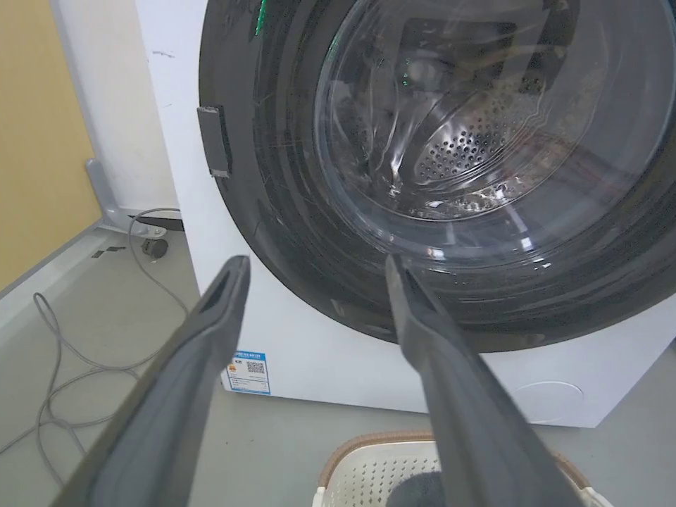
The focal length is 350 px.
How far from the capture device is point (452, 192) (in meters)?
0.391

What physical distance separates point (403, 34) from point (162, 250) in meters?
0.882

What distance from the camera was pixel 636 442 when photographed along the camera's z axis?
56.1 cm

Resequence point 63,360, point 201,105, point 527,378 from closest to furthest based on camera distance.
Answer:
point 201,105 → point 527,378 → point 63,360

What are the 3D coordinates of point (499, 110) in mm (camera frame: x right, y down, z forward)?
(160, -143, 340)

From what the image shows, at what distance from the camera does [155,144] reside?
2.941 ft

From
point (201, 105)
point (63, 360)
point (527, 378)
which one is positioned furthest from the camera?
point (63, 360)

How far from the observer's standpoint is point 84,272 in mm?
890

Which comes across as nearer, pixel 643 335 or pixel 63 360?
pixel 643 335

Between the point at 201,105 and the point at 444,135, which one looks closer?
the point at 201,105

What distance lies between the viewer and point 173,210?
100.4 cm

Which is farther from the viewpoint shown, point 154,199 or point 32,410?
point 154,199

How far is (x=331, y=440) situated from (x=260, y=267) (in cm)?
32.0

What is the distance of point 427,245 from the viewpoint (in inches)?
15.83

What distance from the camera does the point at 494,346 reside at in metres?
0.394

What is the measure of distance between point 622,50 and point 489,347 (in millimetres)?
310

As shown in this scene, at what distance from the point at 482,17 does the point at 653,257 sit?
0.881 ft

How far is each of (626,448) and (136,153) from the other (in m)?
1.241

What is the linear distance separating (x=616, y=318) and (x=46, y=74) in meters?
1.121

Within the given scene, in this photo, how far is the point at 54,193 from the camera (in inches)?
30.96

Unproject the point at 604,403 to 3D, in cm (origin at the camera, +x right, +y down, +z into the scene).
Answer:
(39.4, 22.2, 50.9)

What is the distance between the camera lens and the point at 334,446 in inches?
21.30

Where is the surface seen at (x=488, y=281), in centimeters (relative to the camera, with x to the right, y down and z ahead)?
(16.2, 3.1, 37.7)
